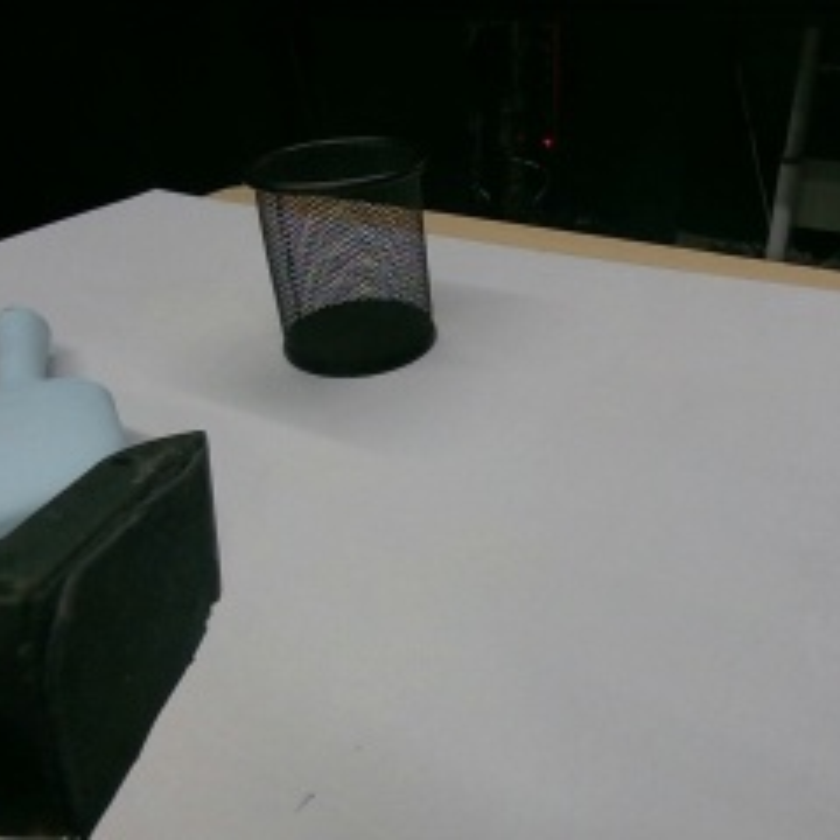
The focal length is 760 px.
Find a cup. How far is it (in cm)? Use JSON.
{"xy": [337, 201], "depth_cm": 33.6}
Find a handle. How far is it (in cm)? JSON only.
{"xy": [19, 337], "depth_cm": 38.1}
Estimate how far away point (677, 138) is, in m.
1.738
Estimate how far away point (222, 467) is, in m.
0.326
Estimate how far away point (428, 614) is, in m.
0.250
